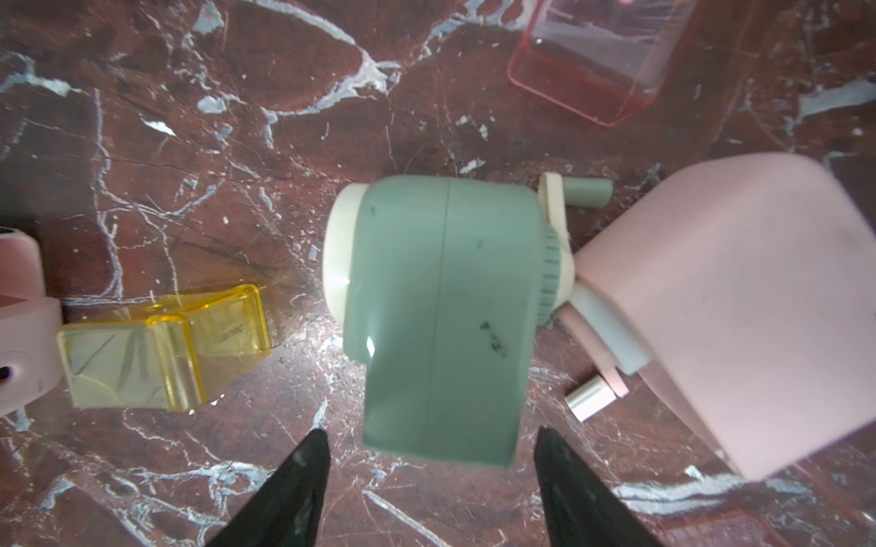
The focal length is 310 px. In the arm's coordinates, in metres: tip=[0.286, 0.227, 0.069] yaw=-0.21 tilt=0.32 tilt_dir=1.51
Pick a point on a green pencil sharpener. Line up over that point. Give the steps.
Green pencil sharpener: pixel (448, 268)
Where the gripper would land: (432, 443)
Error right in the picture ≈ 0.004 m
Error up in the picture ≈ 0.052 m
Picture right, in the arm's axes = (cos(yaw), sin(yaw)) = (cos(-0.21), sin(-0.21)) = (0.978, -0.208)
Picture up, in the arm's axes = (-sin(yaw), cos(yaw)) = (0.208, 0.978)
Move = error right × picture right + error up × picture up = 0.004 × (0.978, -0.208) + 0.052 × (0.208, 0.978) = (0.015, 0.050) m
Goal = tip + move = (0.286, 0.227) + (0.015, 0.050) = (0.301, 0.277) m
Distance to move = √(0.015² + 0.050²) = 0.052 m
Lined up before the move (within 0.02 m)? 0.052 ≥ 0.02, so no
